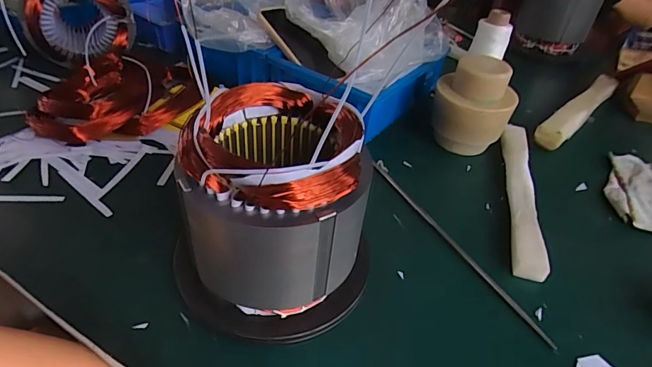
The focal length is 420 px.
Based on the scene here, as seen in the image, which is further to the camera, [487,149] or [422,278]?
[487,149]

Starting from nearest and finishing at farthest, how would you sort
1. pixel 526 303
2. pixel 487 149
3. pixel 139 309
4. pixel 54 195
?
pixel 139 309, pixel 526 303, pixel 54 195, pixel 487 149

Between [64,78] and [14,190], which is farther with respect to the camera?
[64,78]

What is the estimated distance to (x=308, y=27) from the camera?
2.073 feet

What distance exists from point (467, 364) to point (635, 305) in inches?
8.42

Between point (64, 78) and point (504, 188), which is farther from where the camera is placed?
point (64, 78)

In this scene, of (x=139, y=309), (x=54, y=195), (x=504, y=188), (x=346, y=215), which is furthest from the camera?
(x=504, y=188)

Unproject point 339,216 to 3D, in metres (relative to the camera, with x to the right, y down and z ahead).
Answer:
(0.010, 0.024, 0.299)

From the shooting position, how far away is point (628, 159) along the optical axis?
637mm

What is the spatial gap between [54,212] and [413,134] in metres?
0.494

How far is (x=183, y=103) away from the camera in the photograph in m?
0.624

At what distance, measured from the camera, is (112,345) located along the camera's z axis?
0.354 m

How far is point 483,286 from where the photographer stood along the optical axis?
0.433 metres

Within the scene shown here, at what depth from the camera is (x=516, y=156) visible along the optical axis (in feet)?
1.974

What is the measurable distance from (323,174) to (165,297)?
8.42 inches

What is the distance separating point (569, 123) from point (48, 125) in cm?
77.8

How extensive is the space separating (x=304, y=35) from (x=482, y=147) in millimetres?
323

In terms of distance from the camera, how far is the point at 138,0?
2.529ft

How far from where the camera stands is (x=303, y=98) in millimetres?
363

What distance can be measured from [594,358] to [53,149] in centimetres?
65.2

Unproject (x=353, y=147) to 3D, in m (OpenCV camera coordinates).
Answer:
(0.020, -0.026, 0.300)

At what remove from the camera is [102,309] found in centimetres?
37.7

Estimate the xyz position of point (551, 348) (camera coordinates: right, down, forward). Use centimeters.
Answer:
(20.8, 15.3, 38.5)
